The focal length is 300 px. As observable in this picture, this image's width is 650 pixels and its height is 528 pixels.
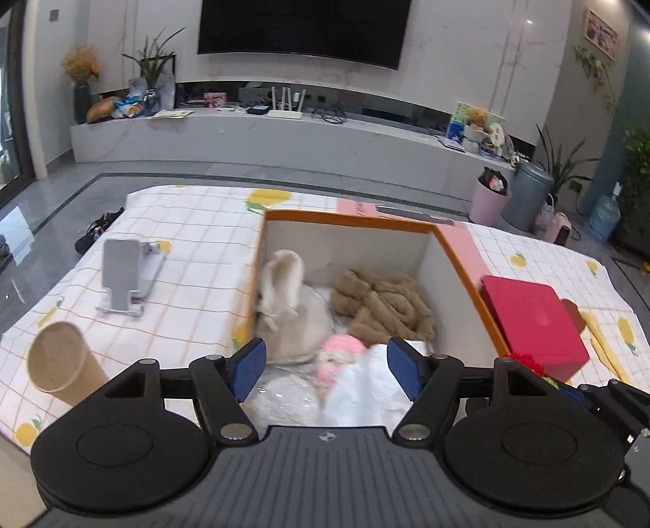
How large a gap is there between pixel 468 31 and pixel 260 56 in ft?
4.226

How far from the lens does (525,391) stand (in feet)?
0.230

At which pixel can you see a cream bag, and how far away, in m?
(284, 301), 0.290 m

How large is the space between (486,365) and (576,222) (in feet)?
9.166

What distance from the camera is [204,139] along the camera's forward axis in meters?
1.561

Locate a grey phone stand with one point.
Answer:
(122, 276)

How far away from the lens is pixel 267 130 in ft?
5.060

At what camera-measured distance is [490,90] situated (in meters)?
1.502

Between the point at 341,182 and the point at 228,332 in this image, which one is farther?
the point at 341,182

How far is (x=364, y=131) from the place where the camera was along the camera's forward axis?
1539 mm

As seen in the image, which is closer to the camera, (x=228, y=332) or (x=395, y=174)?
(x=228, y=332)

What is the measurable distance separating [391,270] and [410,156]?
4.738 feet

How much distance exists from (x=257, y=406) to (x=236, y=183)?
144.9 cm

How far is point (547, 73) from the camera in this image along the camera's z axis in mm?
1322

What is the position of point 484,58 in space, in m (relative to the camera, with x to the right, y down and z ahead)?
(0.997, -1.348, 1.365)

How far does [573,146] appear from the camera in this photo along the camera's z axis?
1631 mm

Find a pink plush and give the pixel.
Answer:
[339,353]

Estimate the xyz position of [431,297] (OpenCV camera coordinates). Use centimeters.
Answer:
(13.2, 3.1, 36.6)

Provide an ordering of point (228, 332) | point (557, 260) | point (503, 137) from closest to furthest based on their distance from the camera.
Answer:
point (228, 332)
point (557, 260)
point (503, 137)

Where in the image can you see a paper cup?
(61, 364)

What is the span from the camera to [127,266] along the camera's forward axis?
0.325 meters

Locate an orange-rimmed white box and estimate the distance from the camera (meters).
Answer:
(451,260), 0.323 meters

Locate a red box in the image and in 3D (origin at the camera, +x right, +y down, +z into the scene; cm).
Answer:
(532, 317), at (21.2, 4.6, 25.9)
